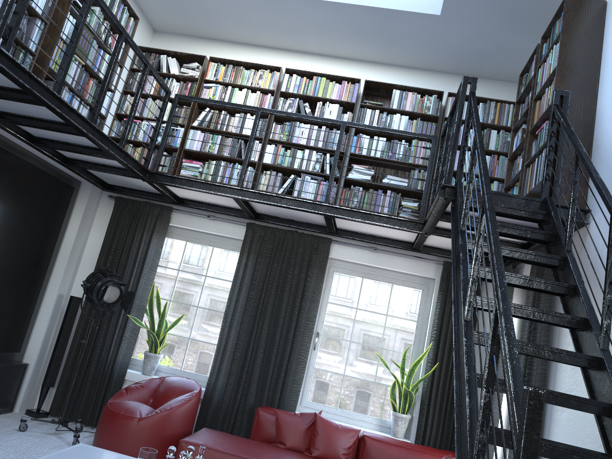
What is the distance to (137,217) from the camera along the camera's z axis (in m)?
5.83

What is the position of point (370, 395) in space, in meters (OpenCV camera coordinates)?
(0.65, 1.90, 5.36)

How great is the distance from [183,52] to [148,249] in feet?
8.04

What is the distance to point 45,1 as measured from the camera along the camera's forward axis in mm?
4205

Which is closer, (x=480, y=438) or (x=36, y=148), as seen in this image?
(x=480, y=438)

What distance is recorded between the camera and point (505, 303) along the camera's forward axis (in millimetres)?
1716

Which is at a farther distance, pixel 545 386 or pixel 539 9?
pixel 539 9

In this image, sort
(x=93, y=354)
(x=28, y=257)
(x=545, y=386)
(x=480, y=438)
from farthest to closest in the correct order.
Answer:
(x=93, y=354) → (x=28, y=257) → (x=545, y=386) → (x=480, y=438)

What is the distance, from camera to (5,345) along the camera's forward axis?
5.09 meters

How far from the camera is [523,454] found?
1.24 metres

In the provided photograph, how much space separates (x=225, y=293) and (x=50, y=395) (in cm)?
208

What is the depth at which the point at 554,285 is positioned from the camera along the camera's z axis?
2673 mm

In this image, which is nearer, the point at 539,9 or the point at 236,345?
the point at 539,9

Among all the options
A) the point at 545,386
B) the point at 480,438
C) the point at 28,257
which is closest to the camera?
the point at 480,438

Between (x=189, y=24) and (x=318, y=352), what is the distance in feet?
13.2

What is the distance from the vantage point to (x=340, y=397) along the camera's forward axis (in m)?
5.37

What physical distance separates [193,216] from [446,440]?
344 cm

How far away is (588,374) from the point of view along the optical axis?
7.59 ft

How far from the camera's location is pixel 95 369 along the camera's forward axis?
5.46m

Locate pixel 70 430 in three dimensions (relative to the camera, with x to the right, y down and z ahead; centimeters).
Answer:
(-208, 196, 467)

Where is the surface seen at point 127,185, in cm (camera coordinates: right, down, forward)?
(-198, -25, 587)

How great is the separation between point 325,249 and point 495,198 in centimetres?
237

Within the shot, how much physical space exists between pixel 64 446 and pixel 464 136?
13.7 feet
